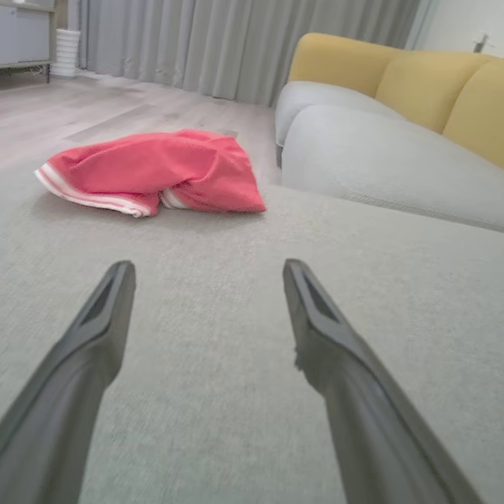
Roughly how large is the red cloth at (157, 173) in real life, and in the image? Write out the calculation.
True span: about 20.0 cm
Endpoints: (38, 179), (251, 169)
Apparent span = sqrt((251 - 38)^2 + (179 - 169)^2) = 213 px
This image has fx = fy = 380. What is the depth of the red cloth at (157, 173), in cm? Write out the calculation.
Distance = focal length * true span / apparent span = 380 * 20.0 / 213 = 35.7 cm
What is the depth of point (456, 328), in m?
0.27
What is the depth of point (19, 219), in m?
0.31
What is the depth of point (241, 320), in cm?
24.1
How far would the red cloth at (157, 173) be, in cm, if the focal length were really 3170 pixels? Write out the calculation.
Distance = focal length * true span / apparent span = 3170 * 20.0 / 213 = 297.7 cm
